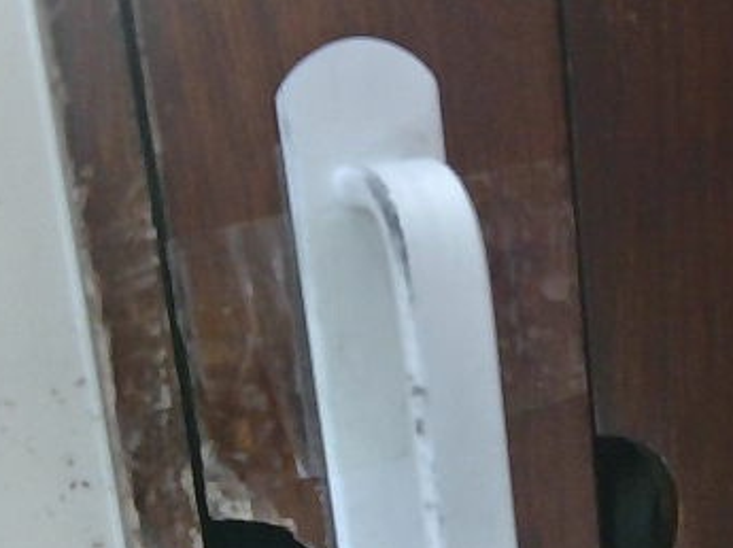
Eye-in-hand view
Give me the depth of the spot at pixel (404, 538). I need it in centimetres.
17.9 centimetres
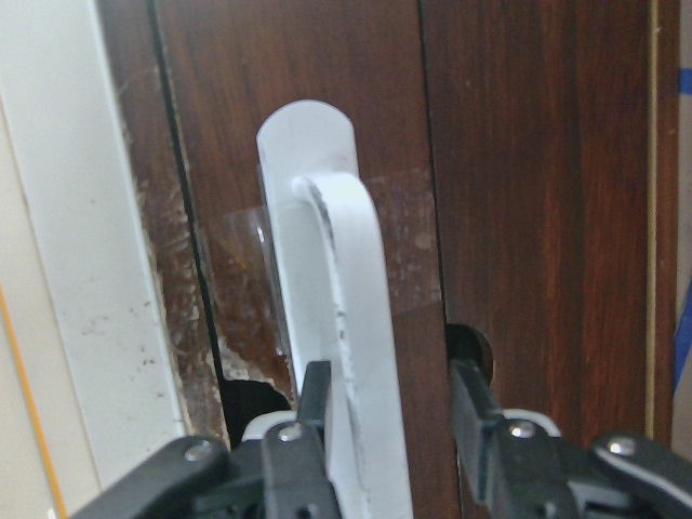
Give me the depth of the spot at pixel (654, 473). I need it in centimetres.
9.3 centimetres
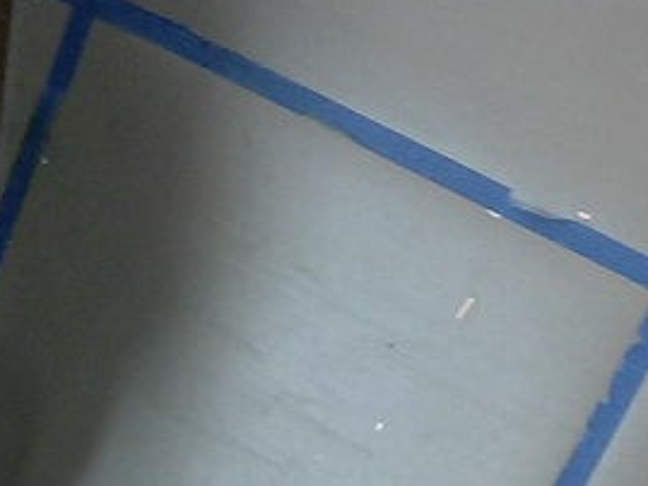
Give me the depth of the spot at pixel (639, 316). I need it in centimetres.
37.4 centimetres
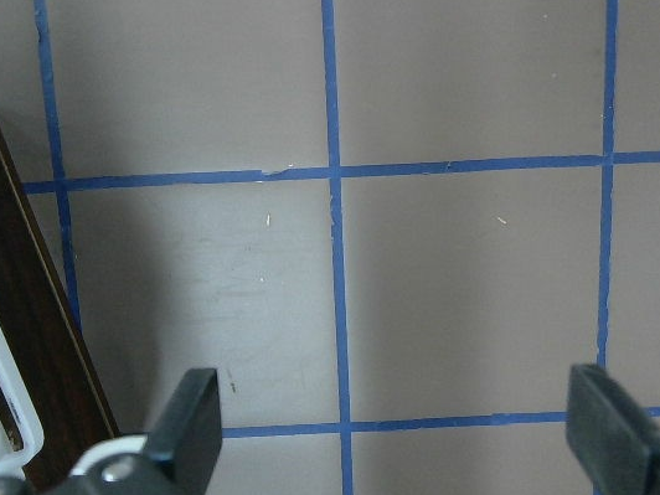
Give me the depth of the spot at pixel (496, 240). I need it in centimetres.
50.8 centimetres
